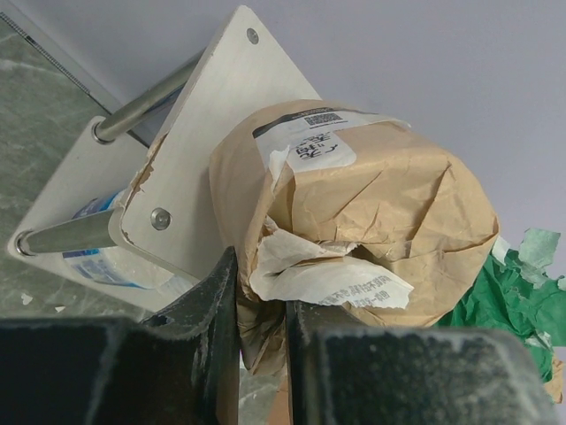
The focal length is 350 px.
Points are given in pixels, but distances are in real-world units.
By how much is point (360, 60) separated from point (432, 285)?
0.977ft

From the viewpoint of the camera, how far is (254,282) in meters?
0.104

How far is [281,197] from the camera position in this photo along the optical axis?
0.103 m

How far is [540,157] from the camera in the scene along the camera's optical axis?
0.374m

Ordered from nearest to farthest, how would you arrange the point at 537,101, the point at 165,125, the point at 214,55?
1. the point at 165,125
2. the point at 214,55
3. the point at 537,101

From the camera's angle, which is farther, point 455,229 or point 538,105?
point 538,105

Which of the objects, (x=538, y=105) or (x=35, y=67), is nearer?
(x=538, y=105)

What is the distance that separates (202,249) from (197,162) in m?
0.052

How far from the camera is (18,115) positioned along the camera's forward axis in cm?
43.4

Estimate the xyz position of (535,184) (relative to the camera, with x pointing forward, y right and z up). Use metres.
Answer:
(0.405, 0.299, 0.036)

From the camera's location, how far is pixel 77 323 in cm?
3.2

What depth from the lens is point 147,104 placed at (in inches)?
14.02

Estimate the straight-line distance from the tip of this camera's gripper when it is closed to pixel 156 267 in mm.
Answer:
254

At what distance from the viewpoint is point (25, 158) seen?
435mm

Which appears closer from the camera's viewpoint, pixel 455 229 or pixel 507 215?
pixel 455 229

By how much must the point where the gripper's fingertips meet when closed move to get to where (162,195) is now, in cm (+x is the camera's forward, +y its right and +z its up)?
(4.0, -6.7, 3.0)

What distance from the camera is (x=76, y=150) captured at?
1.381 ft

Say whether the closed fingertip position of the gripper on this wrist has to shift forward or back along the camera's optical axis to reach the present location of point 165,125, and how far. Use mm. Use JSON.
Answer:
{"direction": "forward", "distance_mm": 56}

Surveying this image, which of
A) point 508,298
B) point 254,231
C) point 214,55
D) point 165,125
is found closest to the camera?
point 254,231

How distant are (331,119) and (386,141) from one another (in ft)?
0.091

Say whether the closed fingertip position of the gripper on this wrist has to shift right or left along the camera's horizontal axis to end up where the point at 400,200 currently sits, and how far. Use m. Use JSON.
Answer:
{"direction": "right", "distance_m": 0.037}

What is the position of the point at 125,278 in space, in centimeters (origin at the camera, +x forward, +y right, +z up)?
(34.0, -15.5, -6.3)

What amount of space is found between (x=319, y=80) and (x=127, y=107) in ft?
0.703

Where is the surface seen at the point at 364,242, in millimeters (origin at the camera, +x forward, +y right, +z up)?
(111, 27, -9)

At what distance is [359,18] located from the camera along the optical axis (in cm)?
32.1

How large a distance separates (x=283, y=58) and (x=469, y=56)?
6.95 inches

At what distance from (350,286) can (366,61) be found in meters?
0.317
